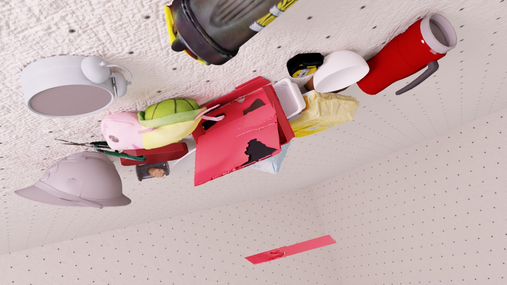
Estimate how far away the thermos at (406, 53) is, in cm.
74.1
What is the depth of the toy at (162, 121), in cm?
71.6
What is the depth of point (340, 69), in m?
0.720
